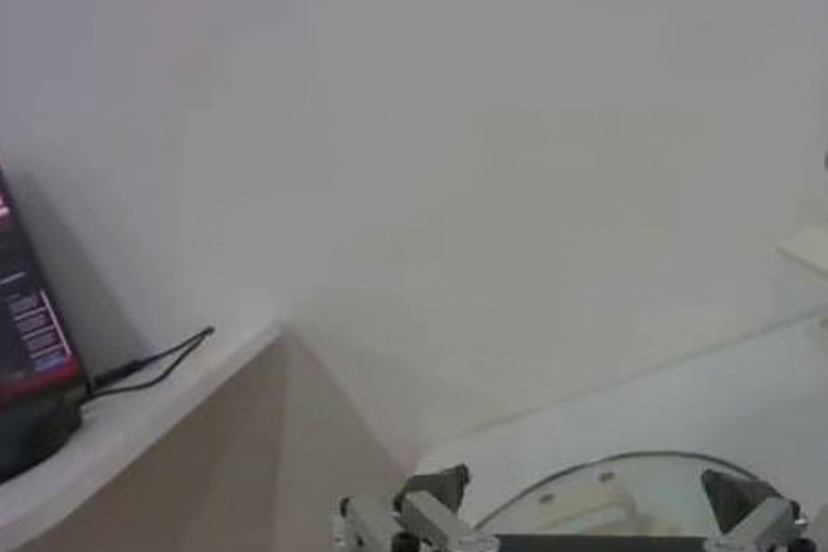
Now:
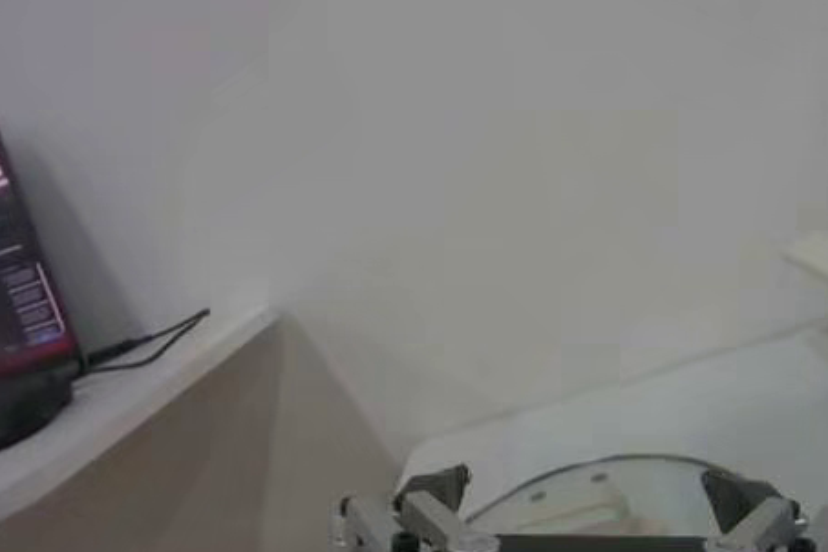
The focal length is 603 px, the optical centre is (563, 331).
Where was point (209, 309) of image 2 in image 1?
[213, 327]
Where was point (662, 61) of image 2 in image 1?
[651, 61]
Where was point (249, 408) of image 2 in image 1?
[256, 423]
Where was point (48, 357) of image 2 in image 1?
[55, 382]
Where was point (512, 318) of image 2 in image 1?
[513, 323]
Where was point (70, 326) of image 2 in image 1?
[76, 350]
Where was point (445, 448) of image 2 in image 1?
[452, 453]
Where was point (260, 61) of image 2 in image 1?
[252, 79]
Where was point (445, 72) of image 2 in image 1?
[436, 82]
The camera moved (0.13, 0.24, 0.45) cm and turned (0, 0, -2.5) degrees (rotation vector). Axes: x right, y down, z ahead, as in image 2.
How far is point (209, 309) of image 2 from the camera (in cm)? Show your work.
In image 1: (213, 327)
Lens distortion: small
Corrected for the turn = (213, 327) rotated by (0, 0, 2.5) degrees = (214, 312)
Disparity in x = 214 - 209 = 5 px, too small to triangulate
Estimated depth ≈ 64.1 cm
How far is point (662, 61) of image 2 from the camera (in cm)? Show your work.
In image 1: (651, 61)
Lens distortion: small
Corrected for the turn = (651, 61) rotated by (0, 0, 2.5) degrees = (663, 65)
Disparity in y = 65 - 61 = 4 px, too small to triangulate
Estimated depth ≈ 54.9 cm
